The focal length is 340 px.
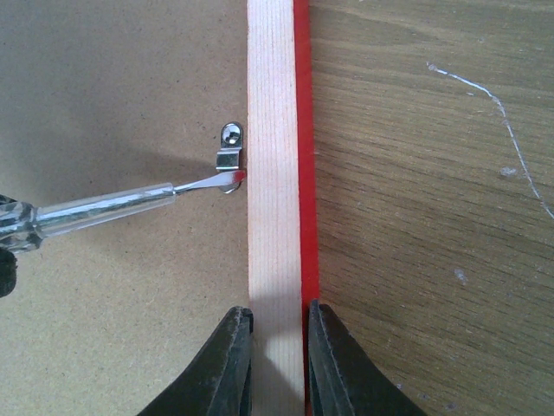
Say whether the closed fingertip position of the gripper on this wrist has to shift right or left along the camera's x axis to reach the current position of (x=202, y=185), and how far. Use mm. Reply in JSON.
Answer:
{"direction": "left", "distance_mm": 24}

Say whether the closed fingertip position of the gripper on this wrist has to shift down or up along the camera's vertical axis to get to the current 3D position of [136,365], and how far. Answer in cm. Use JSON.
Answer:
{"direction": "down", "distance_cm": 1.9}

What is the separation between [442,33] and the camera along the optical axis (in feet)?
0.34

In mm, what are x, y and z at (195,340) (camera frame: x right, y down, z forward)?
(-26, 41, 106)

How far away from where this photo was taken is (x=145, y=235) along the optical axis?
0.384 feet

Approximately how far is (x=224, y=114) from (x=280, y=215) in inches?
1.72

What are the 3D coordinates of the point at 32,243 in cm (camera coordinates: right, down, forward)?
(-6.2, 0.9, 8.5)

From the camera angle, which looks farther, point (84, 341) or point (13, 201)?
point (84, 341)

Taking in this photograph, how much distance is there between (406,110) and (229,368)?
8.7cm

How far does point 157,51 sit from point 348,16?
2.77 inches

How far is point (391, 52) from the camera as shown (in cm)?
10.8

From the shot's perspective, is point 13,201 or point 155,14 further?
point 155,14

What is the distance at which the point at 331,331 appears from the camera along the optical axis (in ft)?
0.25

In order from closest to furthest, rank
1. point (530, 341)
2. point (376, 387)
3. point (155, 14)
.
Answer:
point (376, 387) < point (530, 341) < point (155, 14)

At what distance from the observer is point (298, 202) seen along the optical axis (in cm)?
9.1

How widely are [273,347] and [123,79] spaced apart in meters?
0.11

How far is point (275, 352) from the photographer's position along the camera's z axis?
0.09 metres

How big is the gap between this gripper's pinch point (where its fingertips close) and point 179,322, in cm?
3.5

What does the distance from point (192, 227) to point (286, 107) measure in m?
0.05

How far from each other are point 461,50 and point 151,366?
138mm

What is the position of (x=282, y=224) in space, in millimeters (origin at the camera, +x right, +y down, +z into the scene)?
(1, 4, 91)

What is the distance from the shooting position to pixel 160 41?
0.415 feet

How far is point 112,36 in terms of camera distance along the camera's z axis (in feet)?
0.44

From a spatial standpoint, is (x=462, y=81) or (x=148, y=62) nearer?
(x=462, y=81)

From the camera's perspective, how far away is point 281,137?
95 millimetres

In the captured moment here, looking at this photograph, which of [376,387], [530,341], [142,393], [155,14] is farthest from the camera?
[155,14]

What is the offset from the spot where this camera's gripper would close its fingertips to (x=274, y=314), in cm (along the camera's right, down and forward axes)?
(-0.1, -0.6, -0.8)
